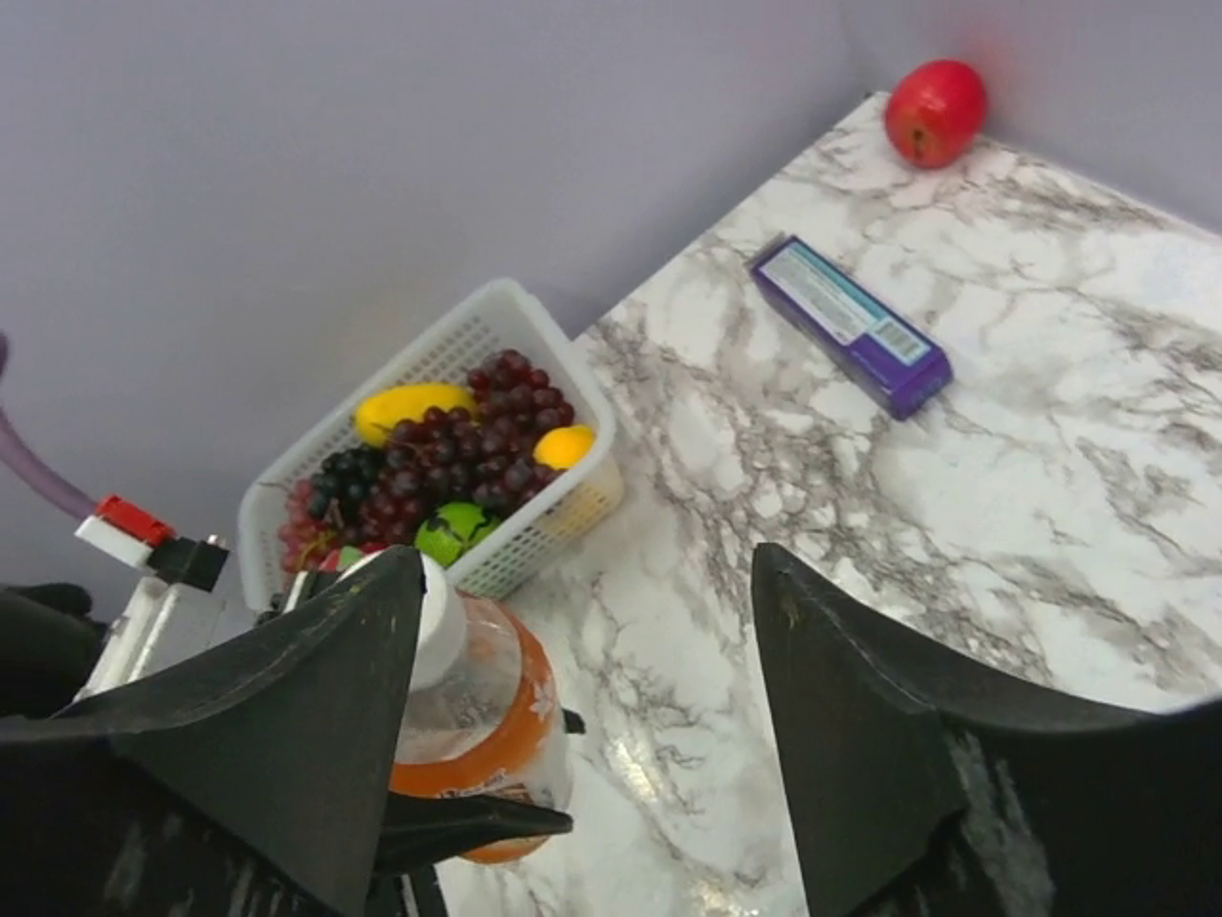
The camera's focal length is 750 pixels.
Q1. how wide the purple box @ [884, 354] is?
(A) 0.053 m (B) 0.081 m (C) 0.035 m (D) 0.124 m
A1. A

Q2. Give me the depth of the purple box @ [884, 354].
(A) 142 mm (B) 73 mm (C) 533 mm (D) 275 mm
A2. C

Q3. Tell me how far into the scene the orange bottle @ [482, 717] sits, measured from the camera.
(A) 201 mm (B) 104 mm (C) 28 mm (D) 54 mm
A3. A

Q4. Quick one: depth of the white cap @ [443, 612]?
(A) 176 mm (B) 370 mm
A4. A

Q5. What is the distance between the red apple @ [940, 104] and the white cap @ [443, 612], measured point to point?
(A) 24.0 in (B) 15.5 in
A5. A

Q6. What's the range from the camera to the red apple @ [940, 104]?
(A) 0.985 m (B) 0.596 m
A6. B

